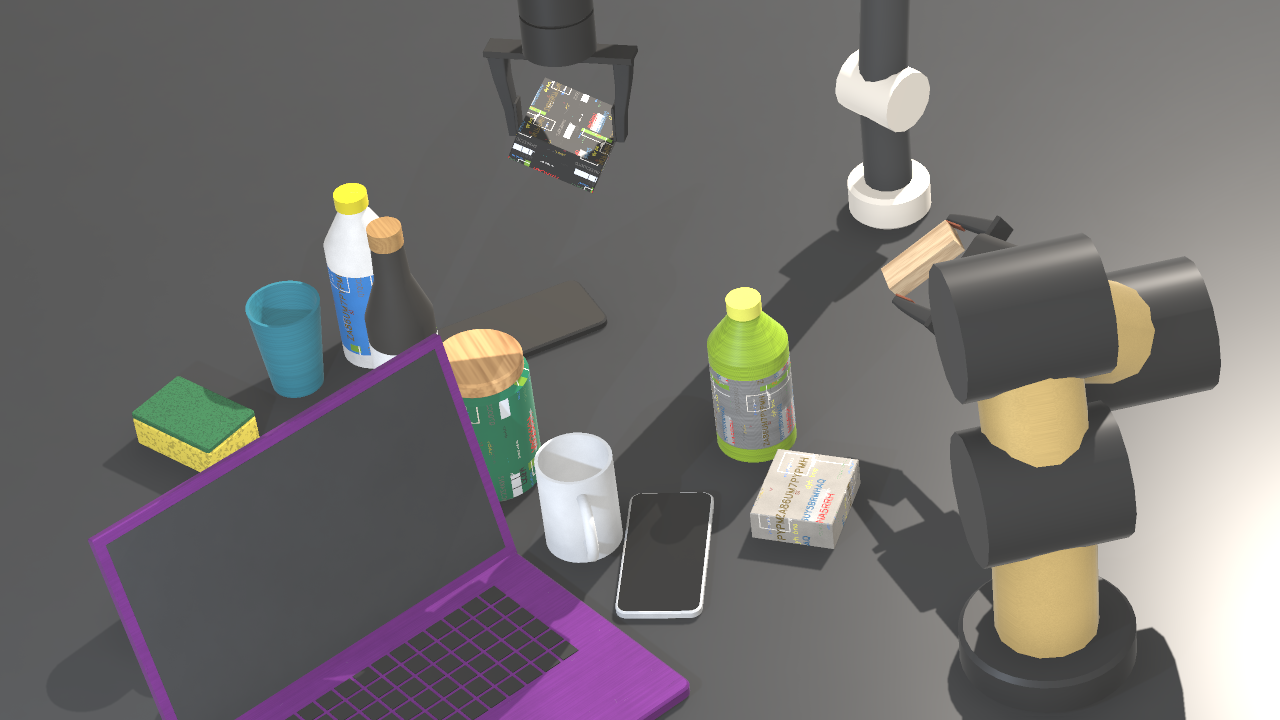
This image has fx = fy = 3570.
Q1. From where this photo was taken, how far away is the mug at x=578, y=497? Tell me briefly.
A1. Approximately 9.7ft.

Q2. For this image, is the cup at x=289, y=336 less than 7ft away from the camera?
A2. no

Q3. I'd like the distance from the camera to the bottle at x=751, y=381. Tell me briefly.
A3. It's about 10.0ft away.

